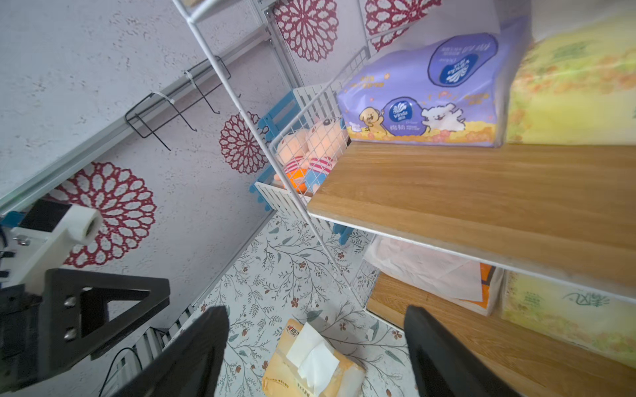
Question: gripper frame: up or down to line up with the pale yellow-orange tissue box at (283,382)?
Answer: down

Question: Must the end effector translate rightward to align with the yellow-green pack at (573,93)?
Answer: Yes

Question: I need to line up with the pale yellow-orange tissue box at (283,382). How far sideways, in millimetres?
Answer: 45 to the left

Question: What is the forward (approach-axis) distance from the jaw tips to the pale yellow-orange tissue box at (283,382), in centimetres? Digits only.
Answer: 10.5

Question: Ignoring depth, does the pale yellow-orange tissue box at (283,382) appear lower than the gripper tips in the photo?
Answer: Yes

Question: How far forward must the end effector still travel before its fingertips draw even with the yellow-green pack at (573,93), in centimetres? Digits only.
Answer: 8.1

